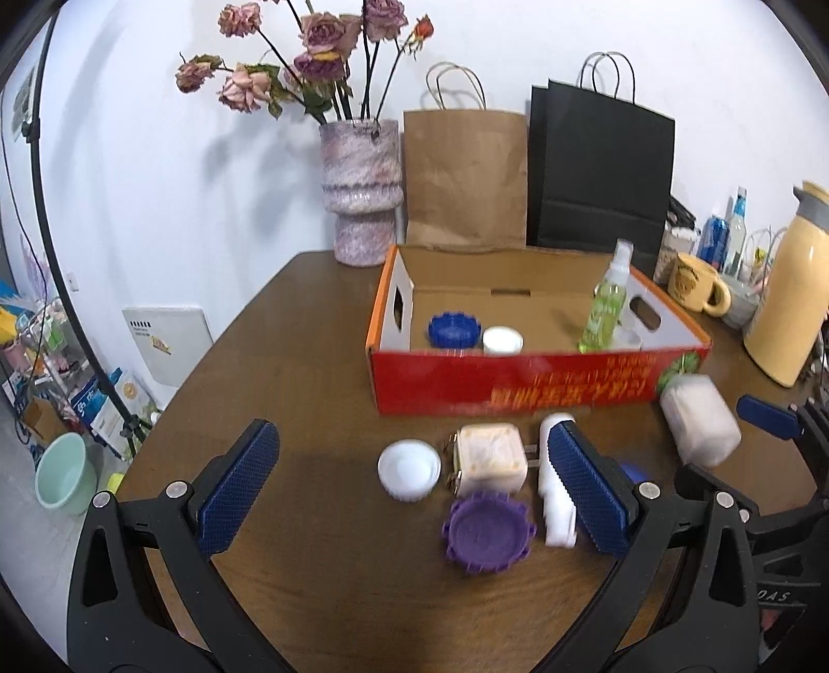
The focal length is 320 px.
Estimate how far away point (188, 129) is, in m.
0.466
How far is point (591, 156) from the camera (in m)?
0.383
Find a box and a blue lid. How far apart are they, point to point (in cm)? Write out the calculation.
Box: pixel (533, 290), depth ≈ 42.8 cm
Blue lid: pixel (450, 330), depth ≈ 31.8 cm
Gap across the image ≈ 14.5 cm
Depth gap = 42.8 − 31.8 = 11.0 cm
Total distance = √(gap across the image² + depth gap²) = √(14.5² + 11.0²) = 18.2 cm
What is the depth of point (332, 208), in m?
0.452
